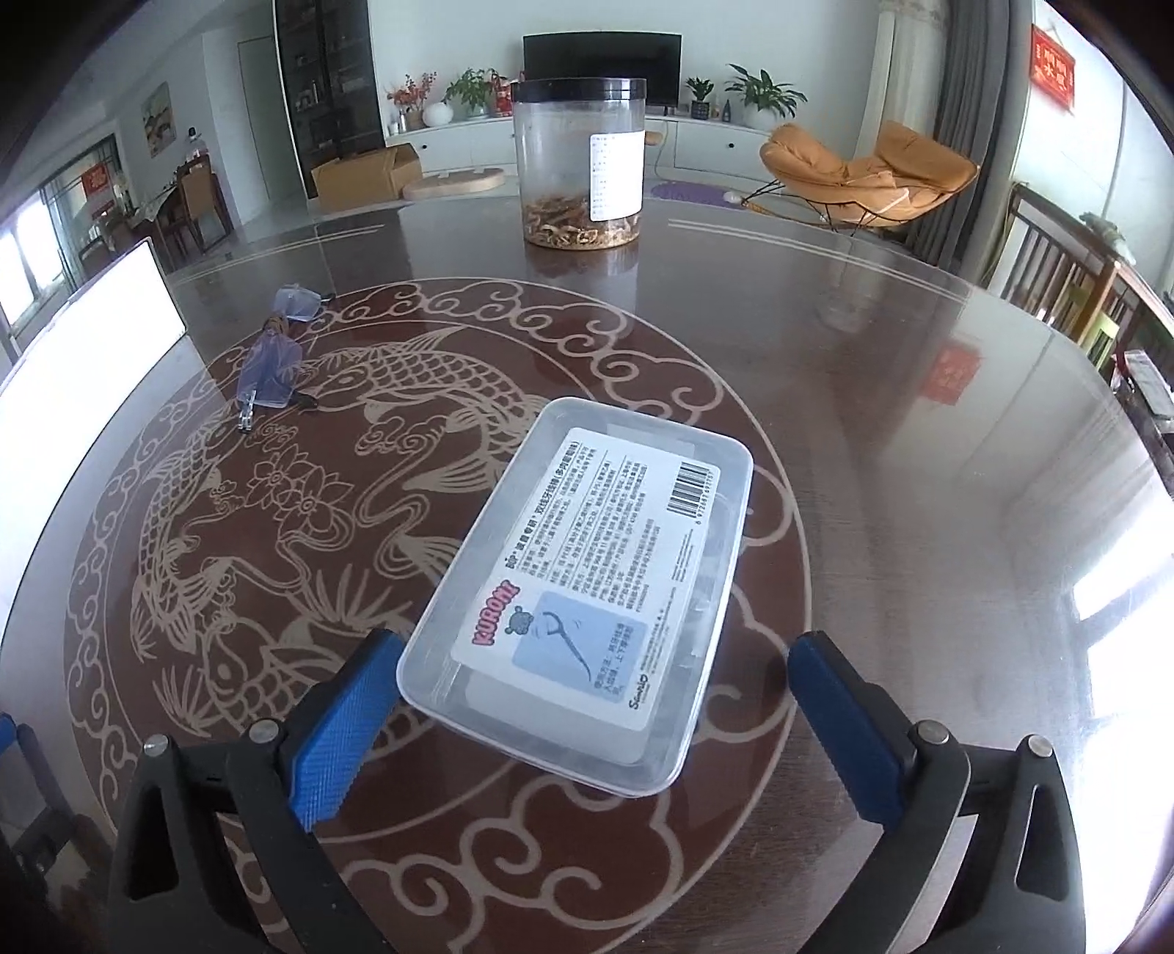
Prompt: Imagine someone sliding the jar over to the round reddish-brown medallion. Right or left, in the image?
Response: left

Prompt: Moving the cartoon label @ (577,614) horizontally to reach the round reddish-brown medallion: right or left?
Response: left

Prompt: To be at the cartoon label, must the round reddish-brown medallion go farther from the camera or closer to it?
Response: closer

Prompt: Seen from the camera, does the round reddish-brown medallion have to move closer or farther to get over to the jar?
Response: farther

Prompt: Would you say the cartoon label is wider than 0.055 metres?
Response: no

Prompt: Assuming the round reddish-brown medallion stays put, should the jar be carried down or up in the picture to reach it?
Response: down

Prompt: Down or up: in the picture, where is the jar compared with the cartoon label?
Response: up

